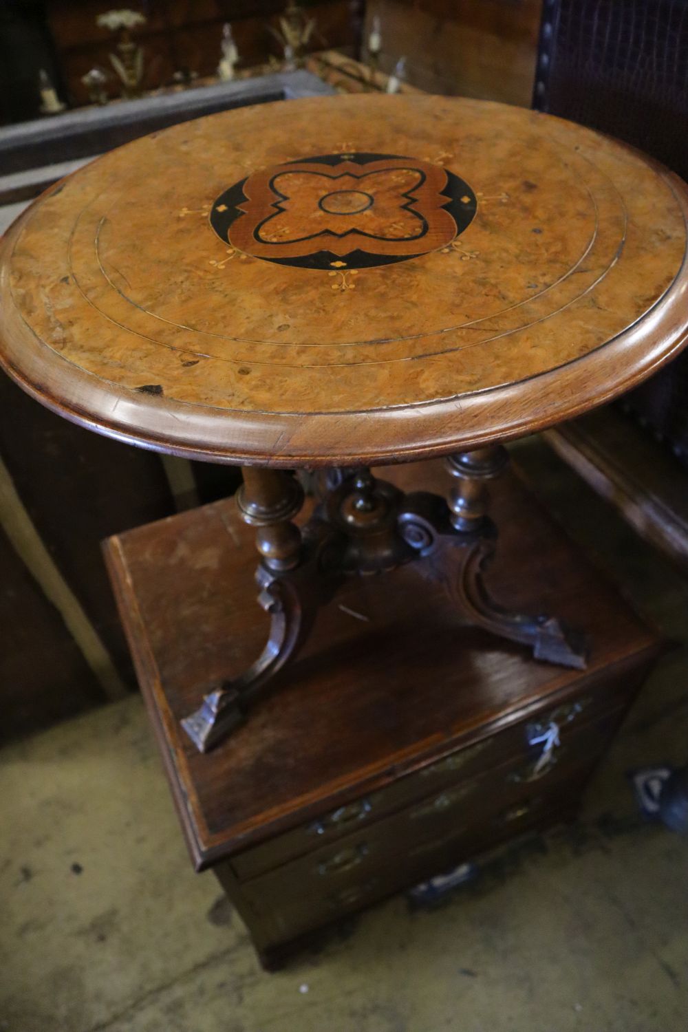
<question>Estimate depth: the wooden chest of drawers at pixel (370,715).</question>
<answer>78.6 centimeters</answer>
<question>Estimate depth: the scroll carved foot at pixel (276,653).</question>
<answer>78.8 centimeters</answer>
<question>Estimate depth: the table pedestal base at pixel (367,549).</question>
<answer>79.9 centimeters</answer>
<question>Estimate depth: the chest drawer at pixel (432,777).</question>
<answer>78.9 centimeters</answer>
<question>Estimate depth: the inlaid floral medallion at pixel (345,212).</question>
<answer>66.6 centimeters</answer>
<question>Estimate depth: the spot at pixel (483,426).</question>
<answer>51.0 centimeters</answer>
